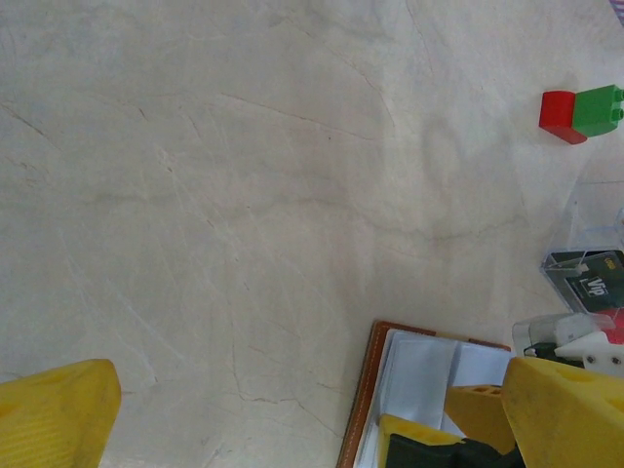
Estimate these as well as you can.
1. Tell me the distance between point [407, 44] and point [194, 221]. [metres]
Straight line: 0.184 m.
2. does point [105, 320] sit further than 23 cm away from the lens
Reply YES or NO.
NO.
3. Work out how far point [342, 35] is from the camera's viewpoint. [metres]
Roughly 0.227 m from the viewpoint.
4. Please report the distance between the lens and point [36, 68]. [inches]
It's roughly 6.0 in from the lens.
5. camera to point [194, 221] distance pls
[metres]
Approximately 0.189 m.
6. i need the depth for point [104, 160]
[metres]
About 0.167 m.
